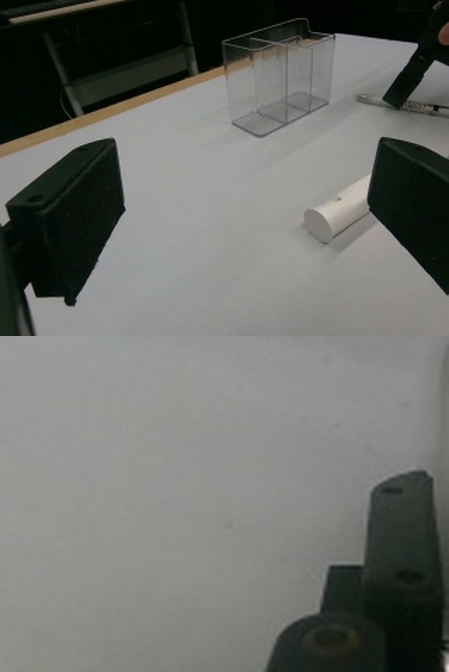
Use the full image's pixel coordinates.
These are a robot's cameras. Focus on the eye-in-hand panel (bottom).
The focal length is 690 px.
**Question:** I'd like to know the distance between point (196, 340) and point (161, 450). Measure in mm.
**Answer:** approximately 20mm

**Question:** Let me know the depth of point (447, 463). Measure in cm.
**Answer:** approximately 9.3cm

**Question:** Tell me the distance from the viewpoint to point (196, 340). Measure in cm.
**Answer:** approximately 12.5cm

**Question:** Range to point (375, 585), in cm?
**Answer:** approximately 7.0cm

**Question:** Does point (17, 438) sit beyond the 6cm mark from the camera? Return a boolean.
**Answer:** true

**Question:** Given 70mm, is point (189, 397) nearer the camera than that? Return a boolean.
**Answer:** false

